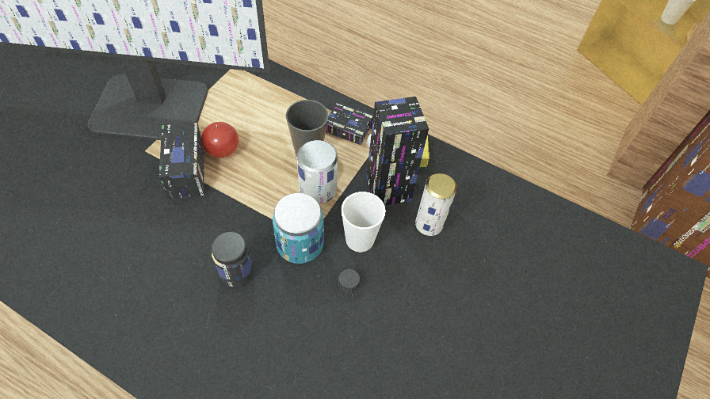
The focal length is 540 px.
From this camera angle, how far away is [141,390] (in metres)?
0.830

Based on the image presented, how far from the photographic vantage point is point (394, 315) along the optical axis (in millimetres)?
918

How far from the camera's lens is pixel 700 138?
1.594 m

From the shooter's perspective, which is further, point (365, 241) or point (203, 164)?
point (203, 164)

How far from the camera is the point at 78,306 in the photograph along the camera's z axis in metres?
0.899

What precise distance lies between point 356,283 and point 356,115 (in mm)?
384

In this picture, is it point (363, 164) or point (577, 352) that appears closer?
point (577, 352)

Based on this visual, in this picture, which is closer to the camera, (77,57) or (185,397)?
(185,397)

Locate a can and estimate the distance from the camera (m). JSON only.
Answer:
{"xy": [435, 203], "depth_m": 0.915}

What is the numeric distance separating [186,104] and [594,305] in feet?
2.954

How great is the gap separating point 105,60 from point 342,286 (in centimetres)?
78.2

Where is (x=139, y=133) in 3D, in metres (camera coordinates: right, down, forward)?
(-0.442, -0.136, 1.097)

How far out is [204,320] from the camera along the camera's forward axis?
0.897m

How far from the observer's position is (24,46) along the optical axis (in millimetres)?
1028

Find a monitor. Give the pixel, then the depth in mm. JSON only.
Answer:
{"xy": [141, 46], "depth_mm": 1000}

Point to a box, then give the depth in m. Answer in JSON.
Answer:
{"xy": [349, 123], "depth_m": 1.119}

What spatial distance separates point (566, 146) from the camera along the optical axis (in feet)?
6.769

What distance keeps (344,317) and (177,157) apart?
0.423m

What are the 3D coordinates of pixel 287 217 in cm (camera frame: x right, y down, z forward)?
(-11.2, 3.0, 88.6)

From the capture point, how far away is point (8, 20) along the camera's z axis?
0.979 m
